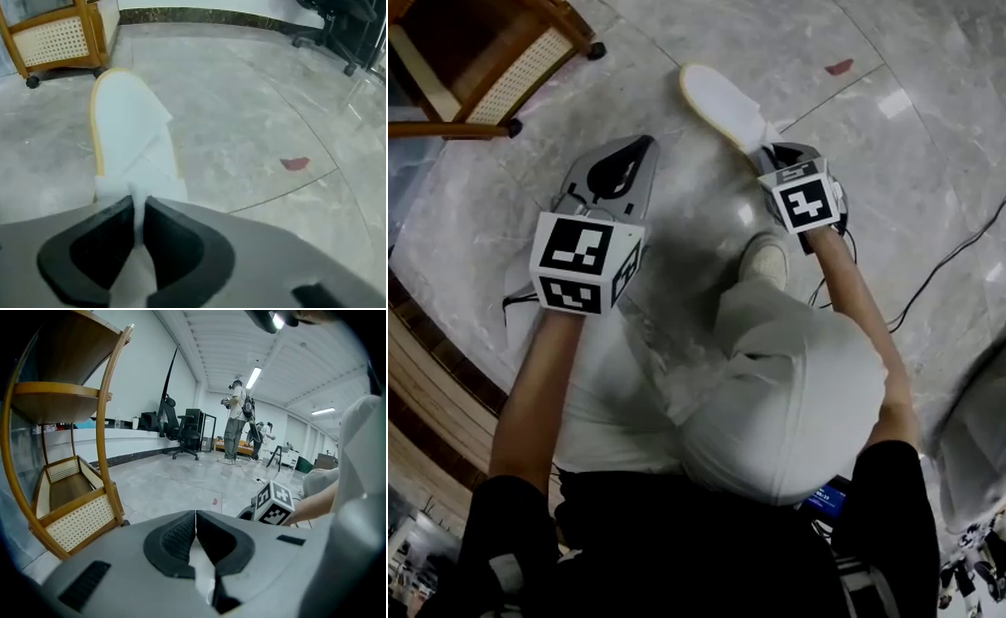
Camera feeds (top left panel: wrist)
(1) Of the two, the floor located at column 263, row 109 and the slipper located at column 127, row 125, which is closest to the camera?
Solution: the slipper
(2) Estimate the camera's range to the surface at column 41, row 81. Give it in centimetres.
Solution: 28.9 centimetres
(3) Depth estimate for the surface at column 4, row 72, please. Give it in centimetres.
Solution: 25.3 centimetres
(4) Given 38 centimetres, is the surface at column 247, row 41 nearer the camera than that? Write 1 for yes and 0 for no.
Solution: 0
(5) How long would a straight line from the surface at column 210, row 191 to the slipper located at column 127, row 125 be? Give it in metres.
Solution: 0.169 metres
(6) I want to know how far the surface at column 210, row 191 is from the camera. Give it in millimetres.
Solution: 242 millimetres
